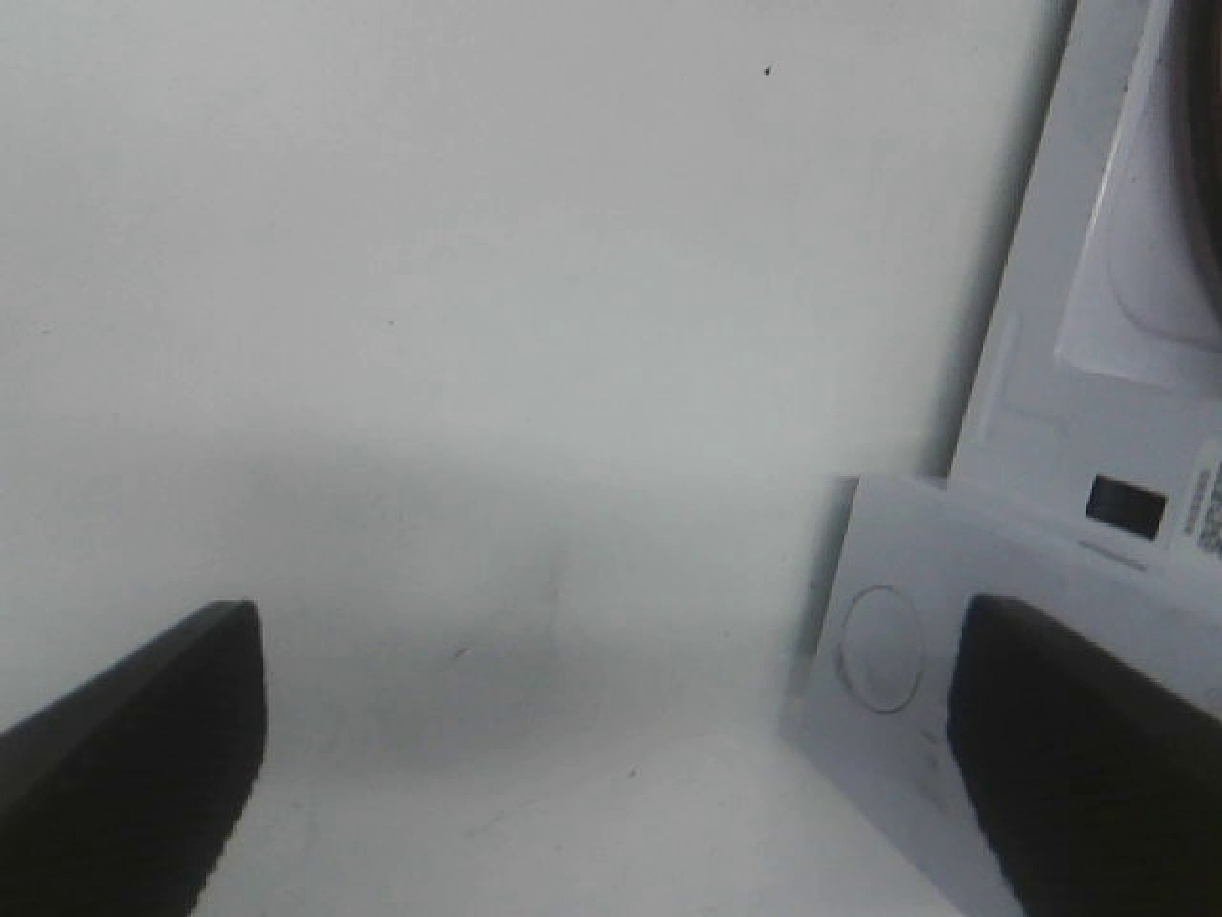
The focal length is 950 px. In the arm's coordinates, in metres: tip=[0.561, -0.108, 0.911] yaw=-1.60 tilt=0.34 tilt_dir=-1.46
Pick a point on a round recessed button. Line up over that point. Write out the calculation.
Round recessed button: at (881, 640)
Going straight down, the gripper lands at: (405, 360)
Gap right in the picture ~ 0.126 m
Gap up in the picture ~ -0.081 m
Picture right, in the arm's axes = (cos(yaw), sin(yaw)) = (cos(-1.60), sin(-1.60)) = (-0.029, -1.000)
Picture up, in the arm's axes = (-sin(yaw), cos(yaw)) = (1.000, -0.029)
Move = gap right * picture right + gap up * picture up = 0.126 * (-0.029, -1.000) + (-0.081) * (1.000, -0.029) = (-0.085, -0.124) m
Goal = tip + move = (0.561, -0.108) + (-0.085, -0.124) = (0.476, -0.232) m
Distance to move = sqrt((-0.085)**2 + (-0.124)**2) = 0.150 m
Lined up to begin with (within 0.02 m)? 0.150 >= 0.02, so no
